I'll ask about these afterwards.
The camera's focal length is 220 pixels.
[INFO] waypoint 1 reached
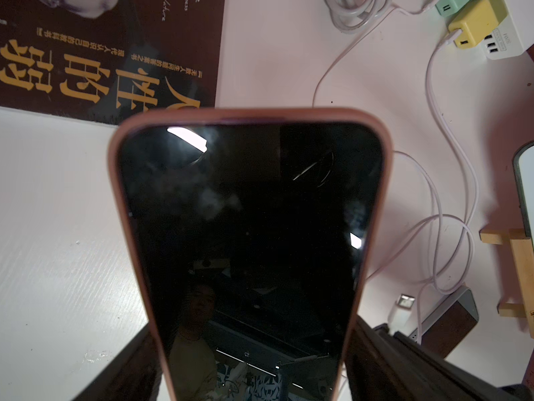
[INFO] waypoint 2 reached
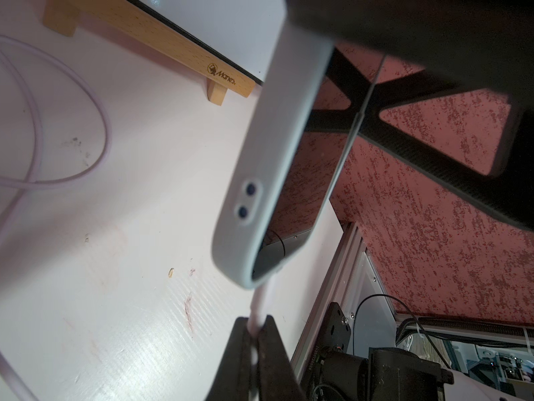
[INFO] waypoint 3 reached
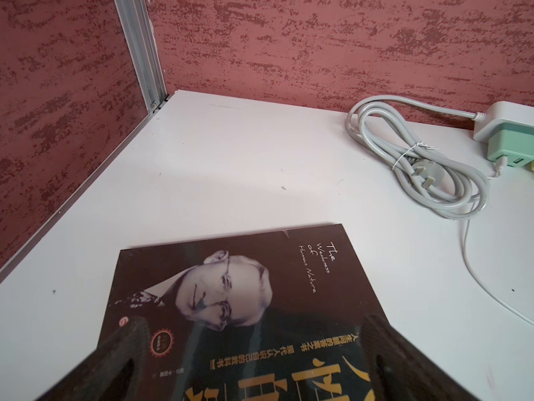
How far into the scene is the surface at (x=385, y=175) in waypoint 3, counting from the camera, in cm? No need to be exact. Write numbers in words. thirty-one centimetres
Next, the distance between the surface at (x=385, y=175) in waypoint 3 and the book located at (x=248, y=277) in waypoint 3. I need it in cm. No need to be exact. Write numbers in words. twenty-three centimetres
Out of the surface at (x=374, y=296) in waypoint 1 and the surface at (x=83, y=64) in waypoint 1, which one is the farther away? the surface at (x=374, y=296) in waypoint 1
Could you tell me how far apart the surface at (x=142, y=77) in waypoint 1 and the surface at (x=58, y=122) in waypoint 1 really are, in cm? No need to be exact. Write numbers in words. eight centimetres
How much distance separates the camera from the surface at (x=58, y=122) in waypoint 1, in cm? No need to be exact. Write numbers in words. seventeen centimetres
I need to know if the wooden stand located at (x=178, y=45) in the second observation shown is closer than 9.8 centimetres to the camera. no
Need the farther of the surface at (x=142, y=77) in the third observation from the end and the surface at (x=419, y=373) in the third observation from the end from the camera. the surface at (x=142, y=77) in the third observation from the end
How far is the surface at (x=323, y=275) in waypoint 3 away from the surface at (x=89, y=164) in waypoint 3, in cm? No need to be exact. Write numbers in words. thirty-six centimetres
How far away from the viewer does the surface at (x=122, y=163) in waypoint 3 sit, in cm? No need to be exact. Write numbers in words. twenty-eight centimetres
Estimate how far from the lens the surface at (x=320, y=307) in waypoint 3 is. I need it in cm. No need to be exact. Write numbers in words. eighteen centimetres
